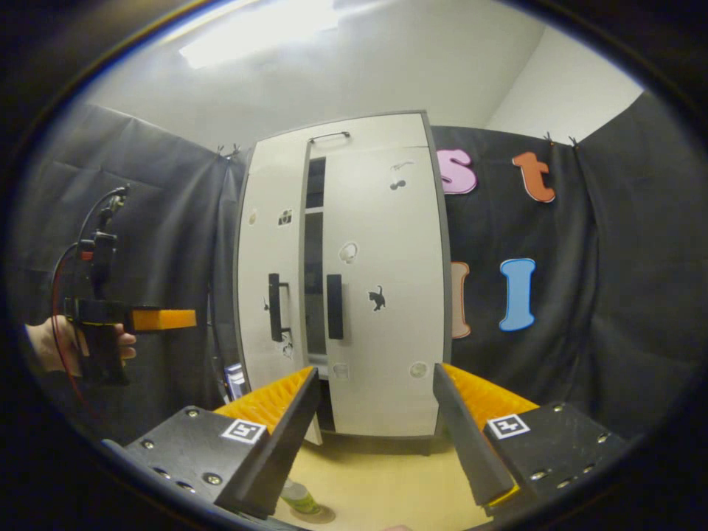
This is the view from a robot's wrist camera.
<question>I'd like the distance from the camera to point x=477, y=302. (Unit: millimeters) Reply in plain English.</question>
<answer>The distance between the lens and point x=477, y=302 is 786 millimeters.</answer>
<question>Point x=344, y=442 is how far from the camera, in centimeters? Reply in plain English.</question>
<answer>Point x=344, y=442 has a depth from the camera of 53.1 centimeters.</answer>
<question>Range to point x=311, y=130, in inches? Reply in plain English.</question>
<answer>Along the camera's viewing axis, point x=311, y=130 is 23.1 inches out.</answer>
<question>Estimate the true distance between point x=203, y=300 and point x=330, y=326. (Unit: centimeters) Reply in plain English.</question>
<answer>Going straight from point x=203, y=300 to point x=330, y=326 covers 82.8 centimeters.</answer>
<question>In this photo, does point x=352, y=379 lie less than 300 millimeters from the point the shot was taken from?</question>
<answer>no</answer>
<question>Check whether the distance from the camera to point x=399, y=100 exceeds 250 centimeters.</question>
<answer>no</answer>
